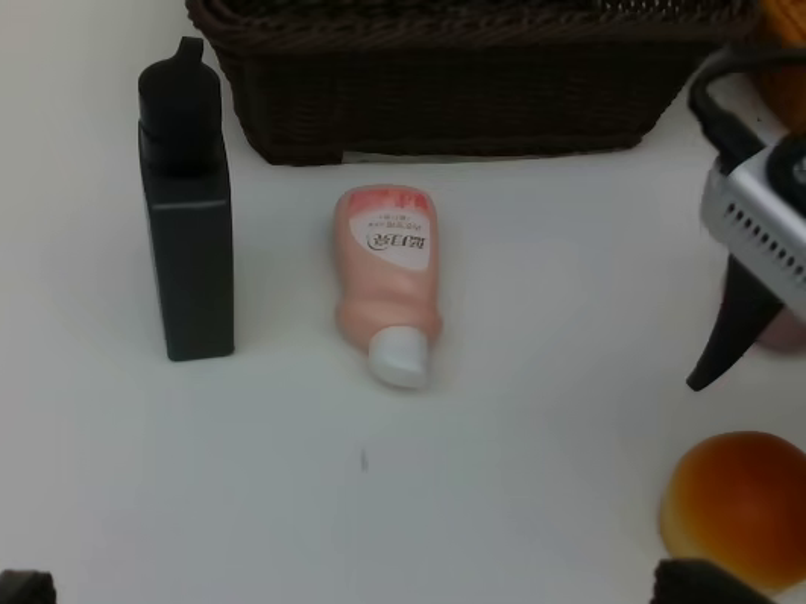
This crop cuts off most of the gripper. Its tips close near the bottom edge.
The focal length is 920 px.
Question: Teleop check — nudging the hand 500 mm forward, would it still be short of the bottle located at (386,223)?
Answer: no

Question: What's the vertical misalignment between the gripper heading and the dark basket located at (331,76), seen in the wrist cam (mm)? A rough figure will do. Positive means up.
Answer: 29

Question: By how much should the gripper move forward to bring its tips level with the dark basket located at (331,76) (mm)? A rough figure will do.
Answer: 390

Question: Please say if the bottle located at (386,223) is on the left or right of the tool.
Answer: right

